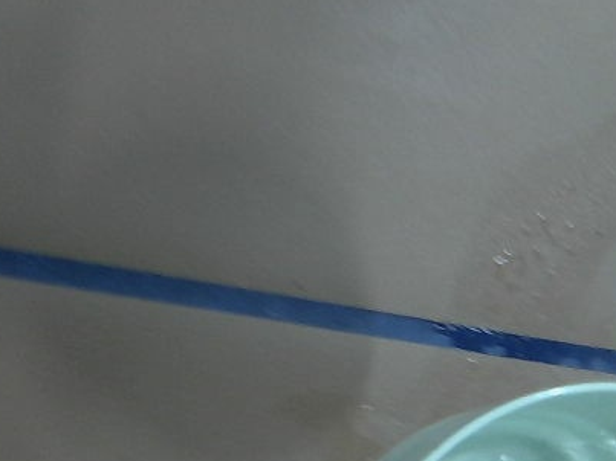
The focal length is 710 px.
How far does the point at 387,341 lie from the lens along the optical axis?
0.276m

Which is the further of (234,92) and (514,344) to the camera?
(514,344)

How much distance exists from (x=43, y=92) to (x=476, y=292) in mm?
180

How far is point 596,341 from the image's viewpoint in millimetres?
306

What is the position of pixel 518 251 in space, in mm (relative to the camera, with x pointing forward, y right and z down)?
(297, 86, 9)

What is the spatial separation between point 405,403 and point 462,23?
0.154 metres

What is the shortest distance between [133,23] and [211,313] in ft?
0.350

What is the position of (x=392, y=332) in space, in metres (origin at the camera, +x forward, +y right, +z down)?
(0.276, 0.033, 0.040)

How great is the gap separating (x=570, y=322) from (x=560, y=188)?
0.185 ft

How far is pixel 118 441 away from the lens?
241mm

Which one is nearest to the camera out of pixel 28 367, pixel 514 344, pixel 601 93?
pixel 28 367

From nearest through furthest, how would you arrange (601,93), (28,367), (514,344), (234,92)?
(28,367) < (234,92) < (514,344) < (601,93)

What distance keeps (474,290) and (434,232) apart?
0.029 metres

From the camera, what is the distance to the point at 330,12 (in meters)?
0.278

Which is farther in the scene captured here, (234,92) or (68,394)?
(234,92)

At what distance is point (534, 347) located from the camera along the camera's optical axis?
0.295 m

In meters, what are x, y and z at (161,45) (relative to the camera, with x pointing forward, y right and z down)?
(0.257, -0.052, -0.066)

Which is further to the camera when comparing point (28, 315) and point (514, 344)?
point (514, 344)

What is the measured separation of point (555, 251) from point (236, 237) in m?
0.136

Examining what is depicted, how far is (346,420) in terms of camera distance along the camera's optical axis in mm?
268

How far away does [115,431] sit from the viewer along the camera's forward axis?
0.241m

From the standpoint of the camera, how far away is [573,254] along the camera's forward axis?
1.000ft

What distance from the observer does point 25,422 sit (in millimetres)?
232
